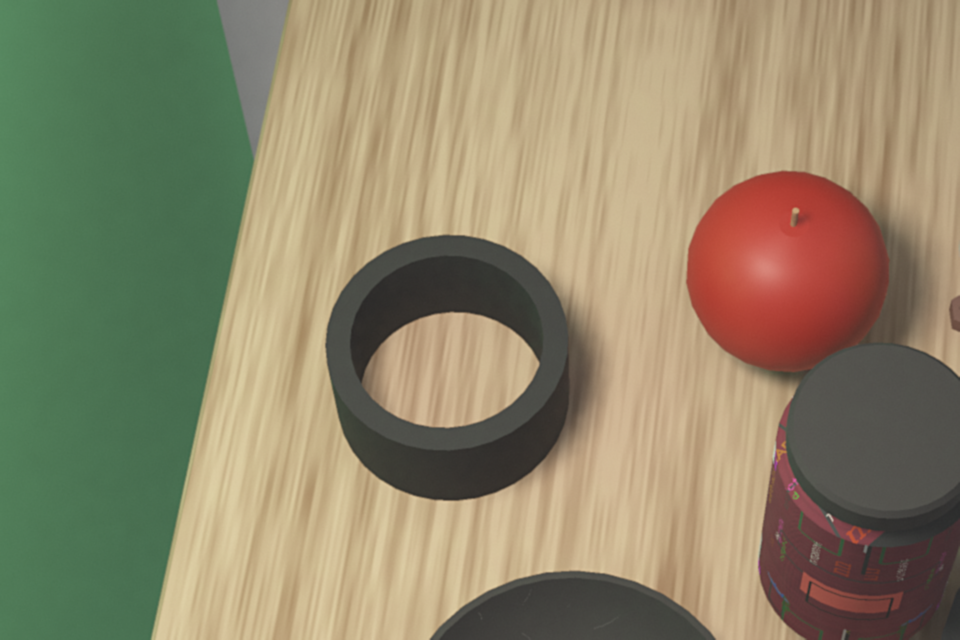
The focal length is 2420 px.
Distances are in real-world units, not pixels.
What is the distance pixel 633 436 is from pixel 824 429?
0.513ft

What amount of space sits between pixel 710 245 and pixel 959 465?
164 mm

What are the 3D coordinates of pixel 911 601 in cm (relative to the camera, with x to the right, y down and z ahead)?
(15.8, 10.3, 88.8)

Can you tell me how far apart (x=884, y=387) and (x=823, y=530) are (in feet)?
0.18

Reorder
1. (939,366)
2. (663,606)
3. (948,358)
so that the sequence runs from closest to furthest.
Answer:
(939,366), (663,606), (948,358)

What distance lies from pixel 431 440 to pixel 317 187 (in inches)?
6.33

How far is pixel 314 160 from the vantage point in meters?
1.05

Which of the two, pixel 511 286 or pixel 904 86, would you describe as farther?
pixel 904 86

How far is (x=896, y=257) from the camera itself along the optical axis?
1.01 m

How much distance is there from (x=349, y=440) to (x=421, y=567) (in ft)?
0.20

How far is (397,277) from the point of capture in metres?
0.97

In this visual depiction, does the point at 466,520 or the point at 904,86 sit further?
the point at 904,86

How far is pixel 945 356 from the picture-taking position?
991 mm

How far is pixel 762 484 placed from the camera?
96.7 cm

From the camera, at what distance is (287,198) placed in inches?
40.92

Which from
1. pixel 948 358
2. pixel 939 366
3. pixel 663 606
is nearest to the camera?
pixel 939 366

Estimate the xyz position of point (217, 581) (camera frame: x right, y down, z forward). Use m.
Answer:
(-0.104, 0.103, 0.957)

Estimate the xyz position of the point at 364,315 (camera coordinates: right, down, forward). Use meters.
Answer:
(-0.046, -0.002, 0.969)

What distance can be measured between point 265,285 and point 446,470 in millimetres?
131

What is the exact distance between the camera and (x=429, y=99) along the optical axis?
3.479 feet

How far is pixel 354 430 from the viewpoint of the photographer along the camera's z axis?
0.95 meters

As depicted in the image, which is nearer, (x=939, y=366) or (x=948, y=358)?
(x=939, y=366)

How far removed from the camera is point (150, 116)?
1.47m
